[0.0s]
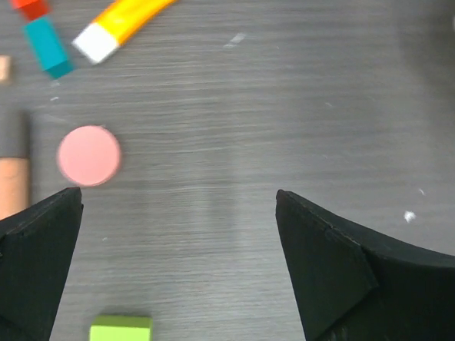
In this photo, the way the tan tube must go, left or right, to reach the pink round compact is right.
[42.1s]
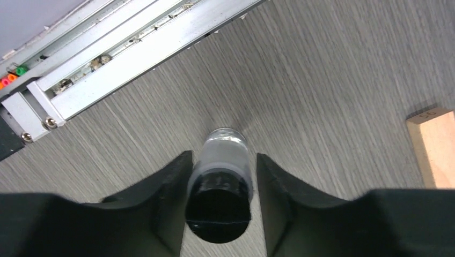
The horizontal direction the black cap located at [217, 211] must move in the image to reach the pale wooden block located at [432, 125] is right.
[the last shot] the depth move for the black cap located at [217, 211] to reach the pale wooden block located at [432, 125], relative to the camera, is farther
